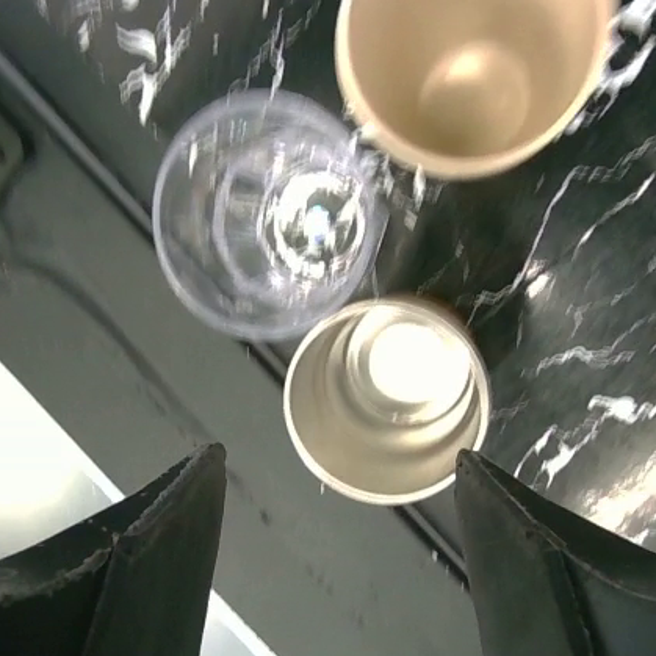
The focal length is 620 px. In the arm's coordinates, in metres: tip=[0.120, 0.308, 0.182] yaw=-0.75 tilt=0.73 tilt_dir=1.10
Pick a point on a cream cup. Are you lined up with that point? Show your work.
Cream cup: pixel (470, 80)
Spot straight below the gripper: (417, 367)
Offset right in the image ≈ 0.023 m
Offset up in the image ≈ 0.128 m
Image right, in the arm's axes = (cos(yaw), sin(yaw)) = (cos(-0.75), sin(-0.75)) = (0.732, -0.682)
Image up, in the arm's axes = (-sin(yaw), cos(yaw)) = (0.682, 0.732)
Move = offset right × image right + offset up × image up = 0.023 × (0.732, -0.682) + 0.128 × (0.682, 0.732) = (0.104, 0.078) m
Target = tip + move = (0.120, 0.308) + (0.104, 0.078) = (0.224, 0.386) m
Length of the move = √(0.104² + 0.078²) = 0.130 m
Lined up (within 0.02 m)? 0.130 ≥ 0.02, so no
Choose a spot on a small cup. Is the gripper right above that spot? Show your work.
Small cup: pixel (387, 400)
Spot straight below the gripper: (417, 367)
Offset right in the image ≈ -0.014 m
Offset up in the image ≈ -0.016 m
Image right, in the arm's axes = (cos(yaw), sin(yaw)) = (cos(-0.75), sin(-0.75)) = (0.732, -0.682)
Image up, in the arm's axes = (-sin(yaw), cos(yaw)) = (0.682, 0.732)
Move = offset right × image right + offset up × image up = -0.014 × (0.732, -0.682) + (-0.016) × (0.682, 0.732) = (-0.021, -0.002) m
Target = tip + move = (0.120, 0.308) + (-0.021, -0.002) = (0.099, 0.306) m
Length of the move = √((-0.021)² + (-0.002)²) = 0.021 m
Lined up (within 0.02 m)? 0.021 ≥ 0.02, so no
